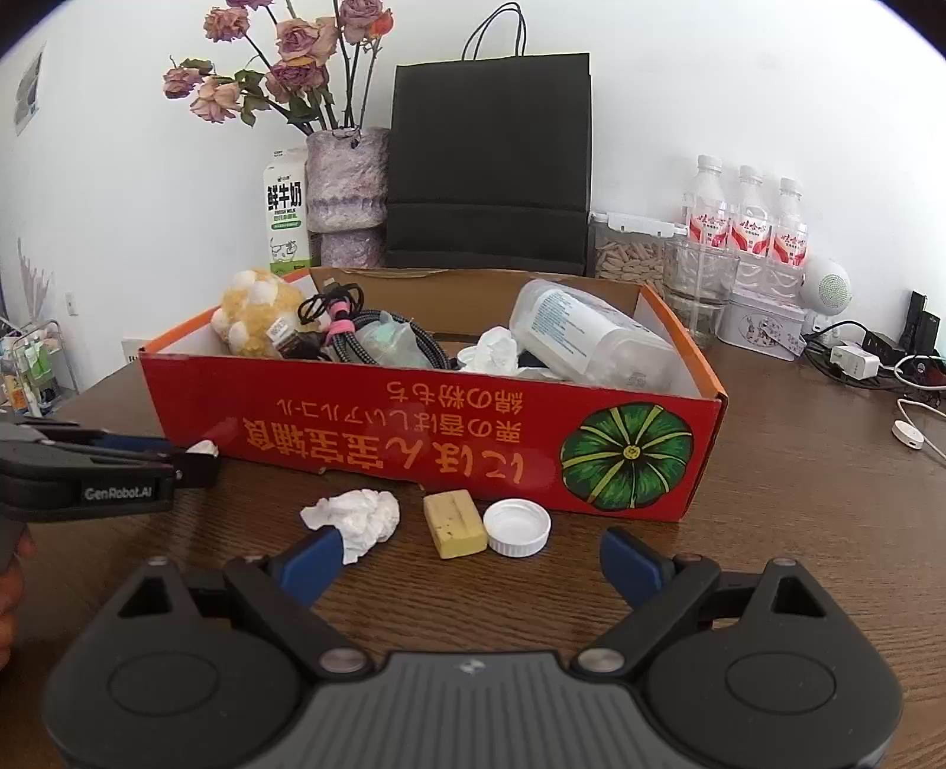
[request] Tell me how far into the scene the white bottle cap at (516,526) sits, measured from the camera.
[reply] Looks like 19.0 cm.
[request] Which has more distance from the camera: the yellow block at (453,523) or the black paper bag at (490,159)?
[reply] The black paper bag is further away.
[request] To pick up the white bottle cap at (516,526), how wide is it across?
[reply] I'd put it at 2.9 cm.
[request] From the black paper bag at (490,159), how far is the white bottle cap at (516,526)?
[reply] Roughly 44.1 cm in a straight line.
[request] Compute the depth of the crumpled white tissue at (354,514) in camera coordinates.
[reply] I'd estimate 18.0 cm.
